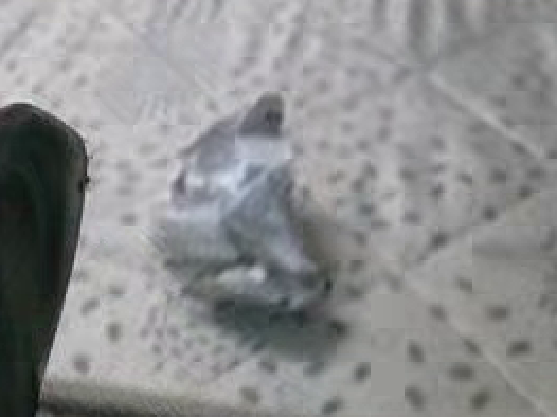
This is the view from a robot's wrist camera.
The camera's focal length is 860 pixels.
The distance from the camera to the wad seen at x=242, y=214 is 30.4 centimetres.
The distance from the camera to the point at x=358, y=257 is 34.7 centimetres.
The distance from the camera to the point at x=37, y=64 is 46.8 centimetres.
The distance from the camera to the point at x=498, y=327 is 31.8 centimetres.
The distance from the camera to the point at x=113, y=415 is 30.8 centimetres.
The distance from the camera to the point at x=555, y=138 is 39.1 centimetres.
